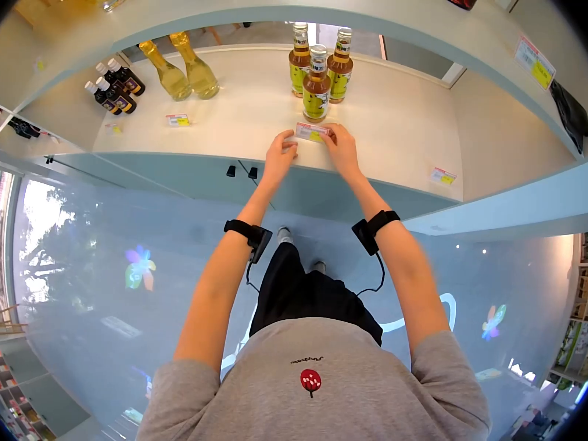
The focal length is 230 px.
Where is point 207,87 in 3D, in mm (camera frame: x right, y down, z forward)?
(-219, -345, 481)

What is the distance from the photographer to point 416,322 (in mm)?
259

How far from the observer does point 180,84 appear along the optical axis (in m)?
0.491

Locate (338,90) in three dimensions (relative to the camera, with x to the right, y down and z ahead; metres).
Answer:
(0.108, -0.303, 0.459)

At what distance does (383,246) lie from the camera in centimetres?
37.2

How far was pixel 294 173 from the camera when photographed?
1.023 meters

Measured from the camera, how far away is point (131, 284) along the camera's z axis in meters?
4.743

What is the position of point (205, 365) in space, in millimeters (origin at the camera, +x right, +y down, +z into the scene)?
(-98, 163, 202)

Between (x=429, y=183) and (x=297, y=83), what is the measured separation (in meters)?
0.393

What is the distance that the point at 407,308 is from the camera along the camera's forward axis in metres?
0.288

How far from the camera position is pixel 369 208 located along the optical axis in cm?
40.0

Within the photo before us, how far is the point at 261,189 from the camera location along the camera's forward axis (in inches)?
15.81

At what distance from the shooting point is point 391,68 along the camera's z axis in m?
0.497
